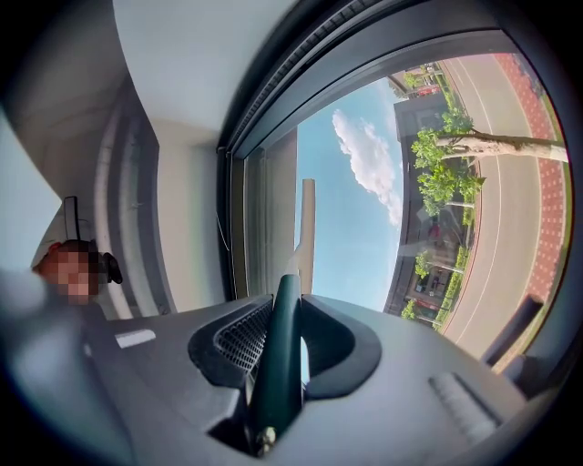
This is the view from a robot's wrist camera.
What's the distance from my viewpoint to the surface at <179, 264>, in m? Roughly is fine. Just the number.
0.50

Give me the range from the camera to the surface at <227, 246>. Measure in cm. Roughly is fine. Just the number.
49

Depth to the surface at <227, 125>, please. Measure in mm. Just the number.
327

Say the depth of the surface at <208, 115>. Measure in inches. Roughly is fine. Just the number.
11

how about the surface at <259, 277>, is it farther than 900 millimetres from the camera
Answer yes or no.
No

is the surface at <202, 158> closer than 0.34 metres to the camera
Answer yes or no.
No

